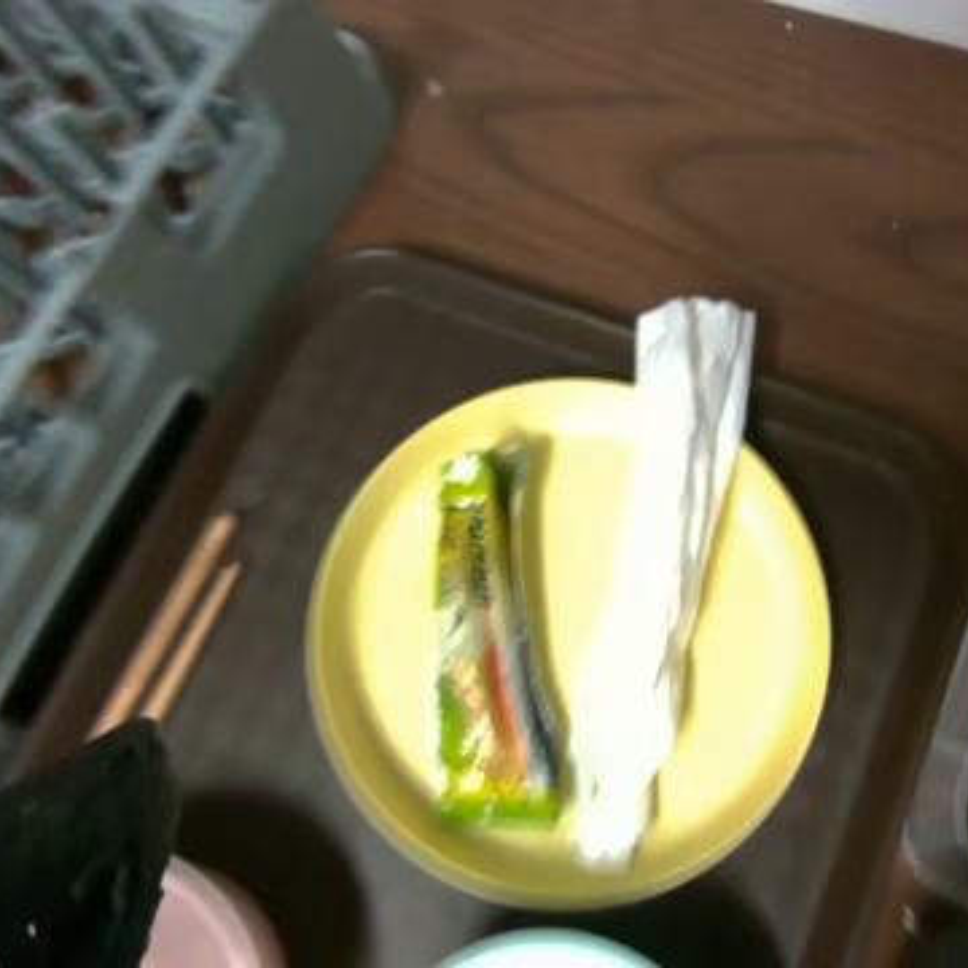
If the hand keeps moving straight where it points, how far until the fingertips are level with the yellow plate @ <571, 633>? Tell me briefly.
Roughly 20.2 cm ahead of the tips.

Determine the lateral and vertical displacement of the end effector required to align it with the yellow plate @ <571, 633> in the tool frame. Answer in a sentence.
Move 0.2 cm right and 11.7 cm down.

